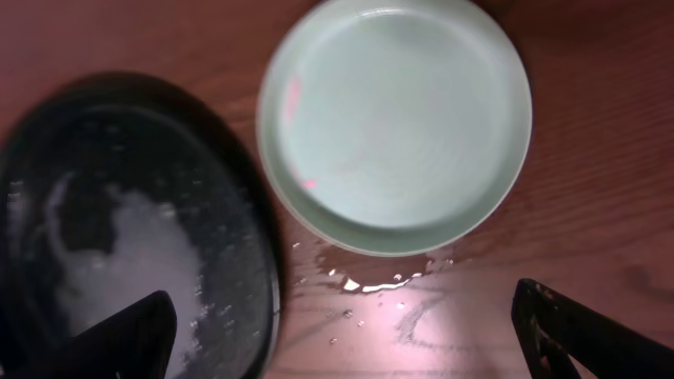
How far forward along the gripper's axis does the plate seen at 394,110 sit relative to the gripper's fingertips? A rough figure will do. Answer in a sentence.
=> Along where the gripper points, the separation between its tips and the plate seen at 394,110 is 18 cm.
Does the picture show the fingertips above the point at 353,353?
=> Yes.
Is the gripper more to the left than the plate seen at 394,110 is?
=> yes
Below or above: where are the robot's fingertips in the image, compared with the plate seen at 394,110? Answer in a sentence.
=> In the image, the robot's fingertips are below the plate seen at 394,110.
